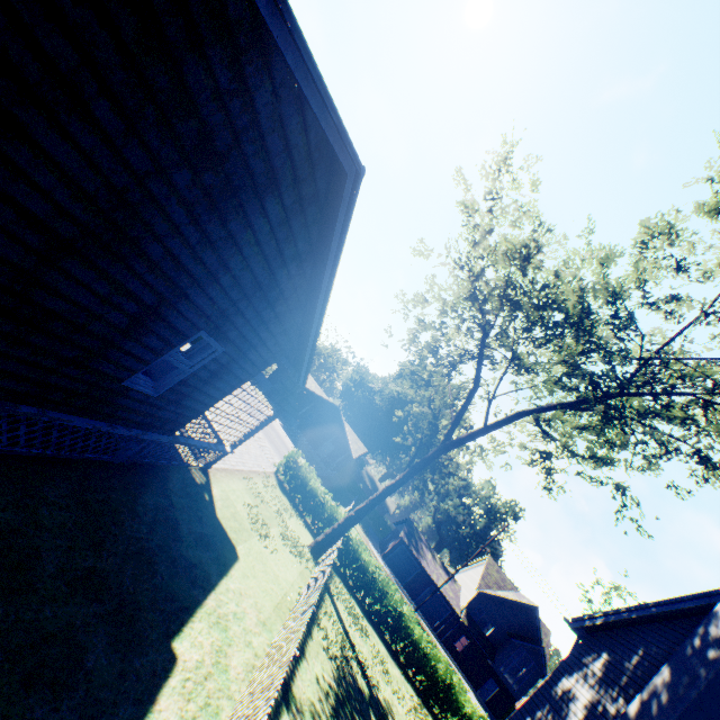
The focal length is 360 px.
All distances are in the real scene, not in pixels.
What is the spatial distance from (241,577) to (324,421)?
131ft

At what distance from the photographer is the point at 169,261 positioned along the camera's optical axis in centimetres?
477

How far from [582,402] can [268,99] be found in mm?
18187

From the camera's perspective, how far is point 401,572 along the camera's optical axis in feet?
144

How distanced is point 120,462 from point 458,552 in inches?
3394

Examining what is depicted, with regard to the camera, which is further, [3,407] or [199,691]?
[199,691]

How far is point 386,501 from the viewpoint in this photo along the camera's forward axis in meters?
76.9

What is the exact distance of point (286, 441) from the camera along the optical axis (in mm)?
36062

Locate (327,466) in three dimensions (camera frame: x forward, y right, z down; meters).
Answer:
(43.09, -3.84, 12.73)

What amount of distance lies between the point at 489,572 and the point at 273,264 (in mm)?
52636

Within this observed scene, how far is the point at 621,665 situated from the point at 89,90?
15.7 metres

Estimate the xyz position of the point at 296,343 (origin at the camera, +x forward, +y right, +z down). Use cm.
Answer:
(936, -165, -42)

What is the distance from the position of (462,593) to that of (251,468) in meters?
40.6

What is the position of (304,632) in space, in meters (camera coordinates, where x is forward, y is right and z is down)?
(11.11, -1.72, 8.42)

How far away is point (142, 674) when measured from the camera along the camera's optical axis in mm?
5332

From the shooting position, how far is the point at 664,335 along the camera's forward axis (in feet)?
48.6

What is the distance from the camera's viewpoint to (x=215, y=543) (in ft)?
32.3

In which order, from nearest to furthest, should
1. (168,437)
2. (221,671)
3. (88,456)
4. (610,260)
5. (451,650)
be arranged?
(221,671) → (88,456) → (168,437) → (610,260) → (451,650)

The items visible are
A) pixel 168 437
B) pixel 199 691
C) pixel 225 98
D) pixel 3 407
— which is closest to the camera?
pixel 225 98

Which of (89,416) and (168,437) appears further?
(168,437)

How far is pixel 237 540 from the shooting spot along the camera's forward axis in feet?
36.9

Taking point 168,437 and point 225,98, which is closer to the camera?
point 225,98

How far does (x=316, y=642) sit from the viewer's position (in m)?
11.4
